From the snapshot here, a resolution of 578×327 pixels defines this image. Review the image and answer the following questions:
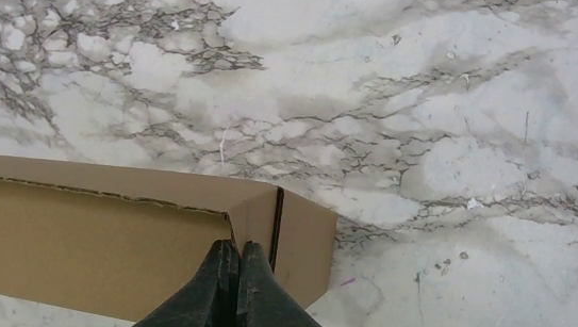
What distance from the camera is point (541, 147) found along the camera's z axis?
1.079 ft

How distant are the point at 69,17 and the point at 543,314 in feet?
1.506

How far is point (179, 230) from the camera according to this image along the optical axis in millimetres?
182

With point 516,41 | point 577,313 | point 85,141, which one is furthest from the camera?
point 85,141

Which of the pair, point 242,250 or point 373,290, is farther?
point 373,290

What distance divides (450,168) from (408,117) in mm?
48

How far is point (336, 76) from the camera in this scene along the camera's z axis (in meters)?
0.365

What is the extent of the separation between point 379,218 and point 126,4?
28.9 cm

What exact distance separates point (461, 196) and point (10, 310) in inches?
15.97

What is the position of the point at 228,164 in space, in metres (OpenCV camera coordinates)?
(-0.050, 0.001, 0.377)

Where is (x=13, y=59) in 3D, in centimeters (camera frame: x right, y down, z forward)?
(-26.7, -10.1, 43.5)

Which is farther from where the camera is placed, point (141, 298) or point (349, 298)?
point (349, 298)

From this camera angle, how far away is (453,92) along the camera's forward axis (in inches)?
13.60

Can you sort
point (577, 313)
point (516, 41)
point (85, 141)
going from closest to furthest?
point (577, 313), point (516, 41), point (85, 141)

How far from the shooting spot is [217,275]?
0.108m

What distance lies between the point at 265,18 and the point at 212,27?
0.152ft

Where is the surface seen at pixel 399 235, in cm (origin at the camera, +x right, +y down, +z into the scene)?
(8.0, 5.3, 34.1)

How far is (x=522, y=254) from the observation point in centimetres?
32.3

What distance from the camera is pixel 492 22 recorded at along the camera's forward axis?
0.346 metres

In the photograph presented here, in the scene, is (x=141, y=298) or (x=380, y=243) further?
(x=380, y=243)

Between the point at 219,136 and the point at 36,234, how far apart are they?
0.643 ft

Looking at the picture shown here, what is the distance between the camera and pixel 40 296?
199mm

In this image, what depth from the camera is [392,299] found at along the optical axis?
337 millimetres
